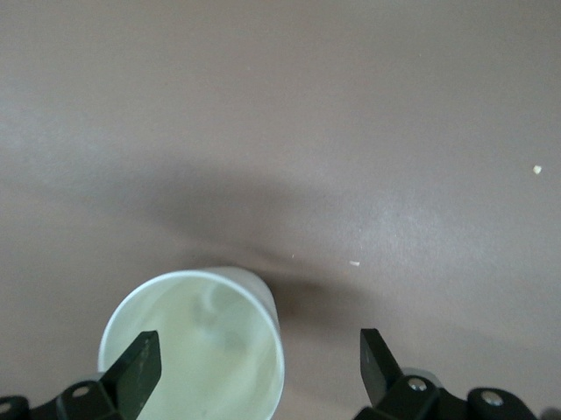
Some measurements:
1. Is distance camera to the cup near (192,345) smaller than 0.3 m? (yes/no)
yes
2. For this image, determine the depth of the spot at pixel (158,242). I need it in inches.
8.6
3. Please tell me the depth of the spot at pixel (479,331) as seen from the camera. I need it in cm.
20.6
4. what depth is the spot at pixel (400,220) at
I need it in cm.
21.0
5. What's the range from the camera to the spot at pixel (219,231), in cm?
21.6
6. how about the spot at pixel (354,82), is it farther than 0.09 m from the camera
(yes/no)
yes
